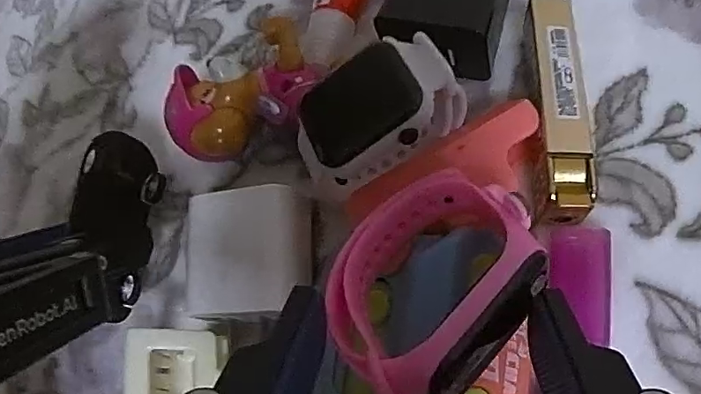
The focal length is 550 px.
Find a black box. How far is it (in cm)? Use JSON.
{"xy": [451, 3], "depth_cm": 18.8}
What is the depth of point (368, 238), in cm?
14.9
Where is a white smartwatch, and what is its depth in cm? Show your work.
Pixel: (372, 118)
Edge pixels: (302, 158), (449, 63)
Apparent span = √((449 − 302)² + (158 − 63)²) = 175 px
True span ≈ 5.3 cm
Distance = focal length × true span / apparent span = 550 × 5.3 / 175 = 16.7 cm
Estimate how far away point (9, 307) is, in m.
0.09
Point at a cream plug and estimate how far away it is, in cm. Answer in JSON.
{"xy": [169, 370], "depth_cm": 15.5}
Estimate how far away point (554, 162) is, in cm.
16.3
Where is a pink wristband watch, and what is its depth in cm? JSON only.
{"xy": [438, 295], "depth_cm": 14.1}
